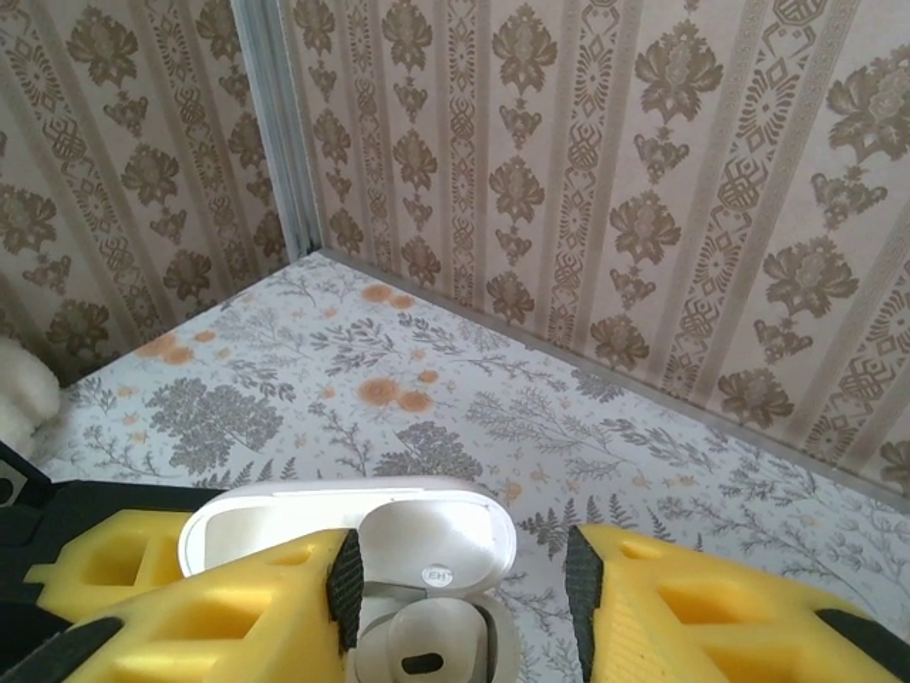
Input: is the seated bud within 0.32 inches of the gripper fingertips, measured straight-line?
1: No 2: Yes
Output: 1: No
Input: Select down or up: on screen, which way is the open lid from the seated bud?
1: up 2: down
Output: 1: up
